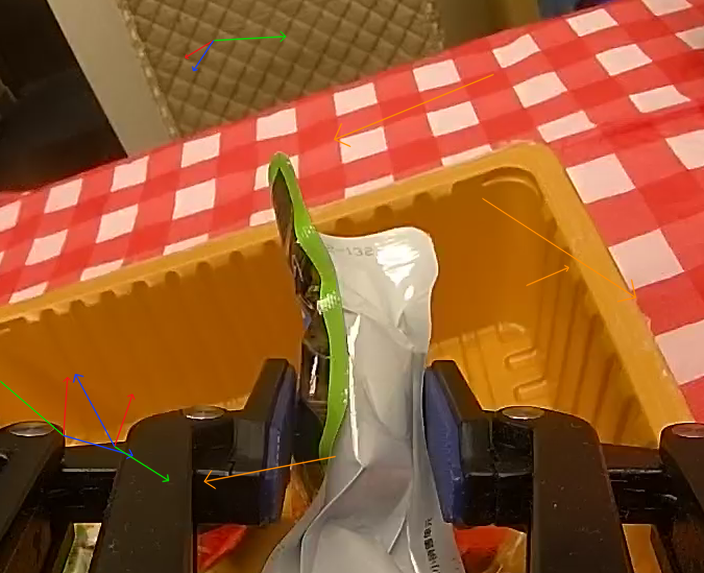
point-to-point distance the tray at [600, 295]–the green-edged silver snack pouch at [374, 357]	118 millimetres
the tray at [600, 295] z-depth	229 millimetres
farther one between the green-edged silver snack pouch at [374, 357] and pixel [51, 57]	Pixel [51, 57]
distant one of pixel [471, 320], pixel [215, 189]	Pixel [215, 189]
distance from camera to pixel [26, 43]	2956 millimetres
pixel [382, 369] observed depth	135 millimetres
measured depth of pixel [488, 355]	313 millimetres
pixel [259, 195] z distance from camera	458 millimetres
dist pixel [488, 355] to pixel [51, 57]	3155 millimetres
